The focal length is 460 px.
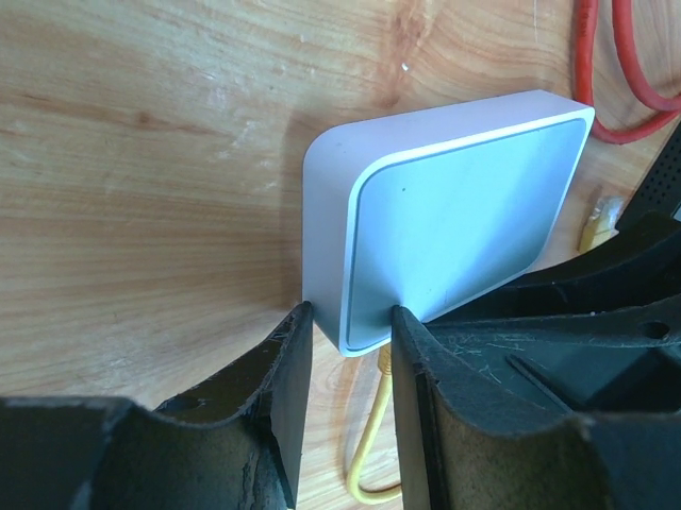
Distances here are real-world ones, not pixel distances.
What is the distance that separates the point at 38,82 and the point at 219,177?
0.132 feet

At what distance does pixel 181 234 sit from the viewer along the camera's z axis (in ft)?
0.376

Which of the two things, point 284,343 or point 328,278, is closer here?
point 284,343

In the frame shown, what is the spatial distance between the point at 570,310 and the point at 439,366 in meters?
0.112

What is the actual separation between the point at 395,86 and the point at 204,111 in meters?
0.055

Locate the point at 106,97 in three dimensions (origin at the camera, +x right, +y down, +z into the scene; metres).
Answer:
(-0.045, -0.031, 0.090)

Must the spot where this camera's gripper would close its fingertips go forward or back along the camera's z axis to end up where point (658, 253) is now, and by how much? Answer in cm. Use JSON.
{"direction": "forward", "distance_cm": 2.7}

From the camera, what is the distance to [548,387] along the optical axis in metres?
0.162

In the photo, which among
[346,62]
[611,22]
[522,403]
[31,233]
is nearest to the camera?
[522,403]

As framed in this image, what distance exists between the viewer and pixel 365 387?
20.8 cm

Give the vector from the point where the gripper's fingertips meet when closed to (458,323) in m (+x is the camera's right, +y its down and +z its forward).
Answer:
(0.039, 0.006, 0.016)

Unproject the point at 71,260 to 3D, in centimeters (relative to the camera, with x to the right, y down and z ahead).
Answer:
(-5.9, 0.1, 10.3)

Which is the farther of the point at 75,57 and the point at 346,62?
the point at 346,62

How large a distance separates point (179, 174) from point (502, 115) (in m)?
0.096

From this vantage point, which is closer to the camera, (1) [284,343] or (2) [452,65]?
(1) [284,343]

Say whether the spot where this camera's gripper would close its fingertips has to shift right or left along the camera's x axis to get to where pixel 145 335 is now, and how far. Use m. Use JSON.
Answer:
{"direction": "left", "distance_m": 0.056}

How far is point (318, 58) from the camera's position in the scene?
11.1 cm

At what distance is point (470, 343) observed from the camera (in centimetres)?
16.0

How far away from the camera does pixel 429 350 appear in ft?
0.334

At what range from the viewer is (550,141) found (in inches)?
5.79

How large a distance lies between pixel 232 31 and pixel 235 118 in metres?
0.018

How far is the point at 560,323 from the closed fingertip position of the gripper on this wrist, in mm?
72

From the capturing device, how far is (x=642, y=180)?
0.270 m

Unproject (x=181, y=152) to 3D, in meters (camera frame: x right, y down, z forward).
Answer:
(-0.036, -0.023, 0.104)

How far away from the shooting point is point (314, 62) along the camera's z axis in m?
0.111

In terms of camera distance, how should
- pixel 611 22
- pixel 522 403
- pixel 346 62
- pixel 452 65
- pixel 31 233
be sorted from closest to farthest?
pixel 522 403 → pixel 31 233 → pixel 346 62 → pixel 452 65 → pixel 611 22

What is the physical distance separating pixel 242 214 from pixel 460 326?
0.290 ft
